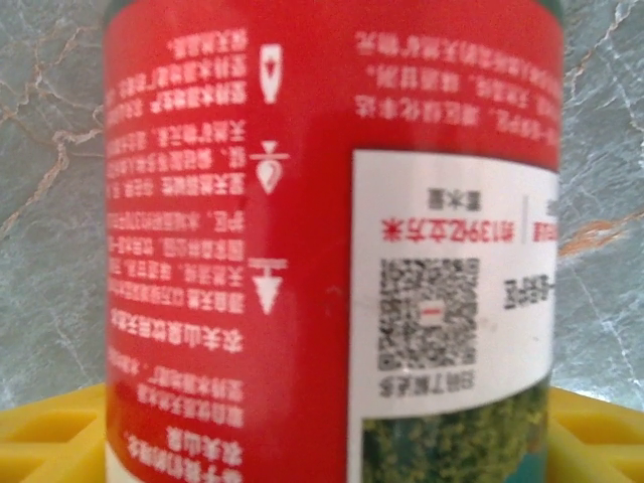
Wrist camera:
Prompt: what is distance of pixel <379, 99> to the camera
(A) 0.9cm
(B) 4.2cm
(C) 2.0cm
Response: (B)

Prompt: What distance separates pixel <628, 149> from the camera?
(A) 19.5cm
(B) 13.1cm
(C) 28.8cm
(D) 8.9cm
Response: (D)

Prompt: Please report the distance between the lens and pixel <246, 418>.
(A) 4.4cm
(B) 2.3cm
Response: (A)

Prompt: In this picture, how far from the camera is pixel <307, 409>?
(A) 4.3cm
(B) 2.1cm
(C) 0.5cm
(D) 1.0cm
Response: (A)

Prompt: From the camera, how far is pixel <589, 158>?
(A) 6.4cm
(B) 9.0cm
Response: (B)

